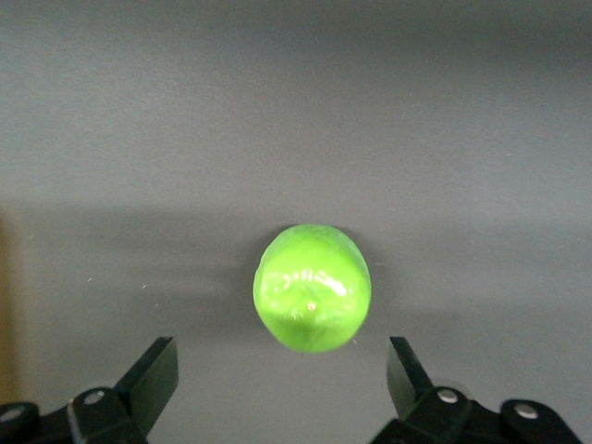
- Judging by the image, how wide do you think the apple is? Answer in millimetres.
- 70 millimetres.
